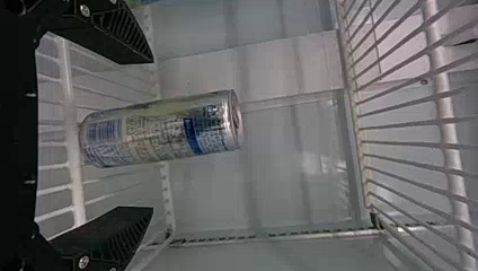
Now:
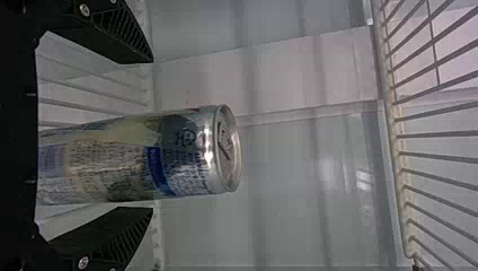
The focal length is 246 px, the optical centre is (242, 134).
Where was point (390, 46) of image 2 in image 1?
[351, 46]
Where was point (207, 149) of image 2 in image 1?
[225, 118]
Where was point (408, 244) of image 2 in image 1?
[367, 198]
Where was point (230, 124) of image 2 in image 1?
[236, 104]
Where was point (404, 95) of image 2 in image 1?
[361, 84]
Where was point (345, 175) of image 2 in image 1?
[320, 149]
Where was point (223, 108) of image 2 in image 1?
[232, 92]
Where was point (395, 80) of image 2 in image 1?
[355, 73]
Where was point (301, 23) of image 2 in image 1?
[282, 27]
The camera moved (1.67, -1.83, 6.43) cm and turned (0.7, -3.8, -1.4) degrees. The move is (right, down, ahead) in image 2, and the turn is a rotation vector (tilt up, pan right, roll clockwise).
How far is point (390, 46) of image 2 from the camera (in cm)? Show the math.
In image 1: (351, 46)
Lens distortion: small
With the camera's turn undone = (351, 46) rotated by (-0.7, 3.8, 1.4) degrees = (373, 50)
Shift in x = 373 − 390 = -17 px
Pixels from centre = 373 − 242 = 131 px
Depth = (focal length × move right − pixels from centre × move ahead) ÷ shift = (246 × 1.67 − 131 × 6.43) ÷ (-17) = (410.82 − 842.33) ÷ (-17) = -431.51 ÷ (-17) = 25.4 cm
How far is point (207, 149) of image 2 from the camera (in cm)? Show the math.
In image 1: (225, 118)
Lens distortion: small
With the camera's turn undone = (225, 118) rotated by (-0.7, 3.8, 1.4) degrees = (242, 121)
Shift in x = 242 − 207 = 35 px
Pixels from centre = 242 − 242 = 0 px
Depth = (focal length × move right − pixels from centre × move ahead) ÷ shift = (246 × 1.67 − 0 × 6.43) ÷ 35 = (410.82 − 0) ÷ 35 = 410.82 ÷ 35 = 11.7 cm
